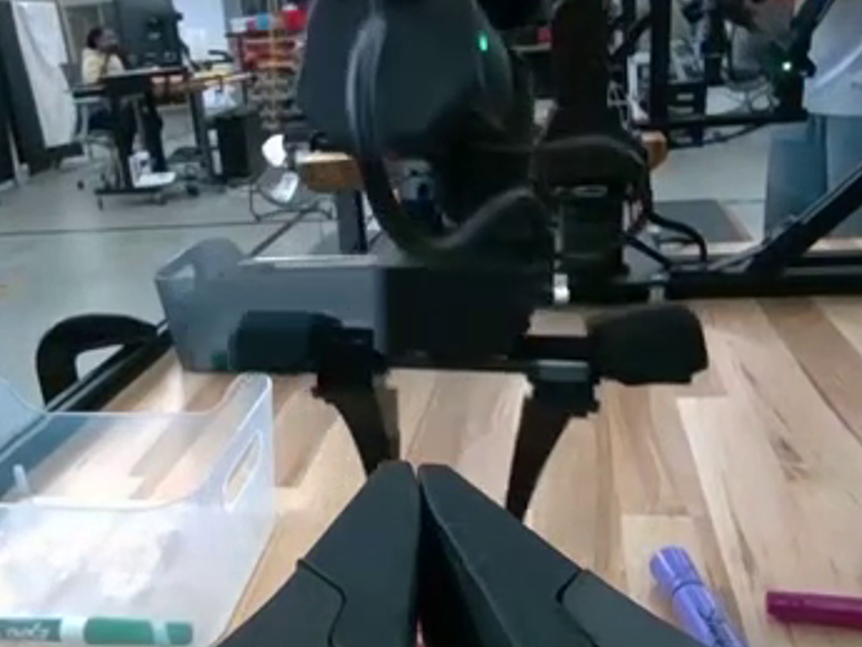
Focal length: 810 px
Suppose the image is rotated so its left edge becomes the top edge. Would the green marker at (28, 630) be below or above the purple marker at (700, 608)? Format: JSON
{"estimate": "above"}

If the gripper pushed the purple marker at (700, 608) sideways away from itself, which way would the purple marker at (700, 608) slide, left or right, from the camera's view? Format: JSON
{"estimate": "right"}

